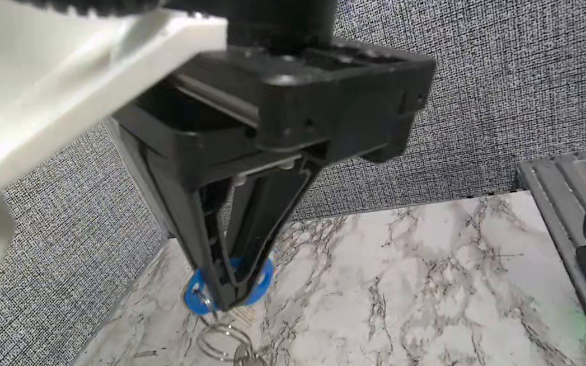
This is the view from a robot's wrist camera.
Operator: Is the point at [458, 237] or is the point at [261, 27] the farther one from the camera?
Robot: The point at [458, 237]
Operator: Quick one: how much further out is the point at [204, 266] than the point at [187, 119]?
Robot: 3.7 centimetres
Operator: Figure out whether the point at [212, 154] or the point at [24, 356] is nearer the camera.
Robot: The point at [212, 154]
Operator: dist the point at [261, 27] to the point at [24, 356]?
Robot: 70.7 centimetres
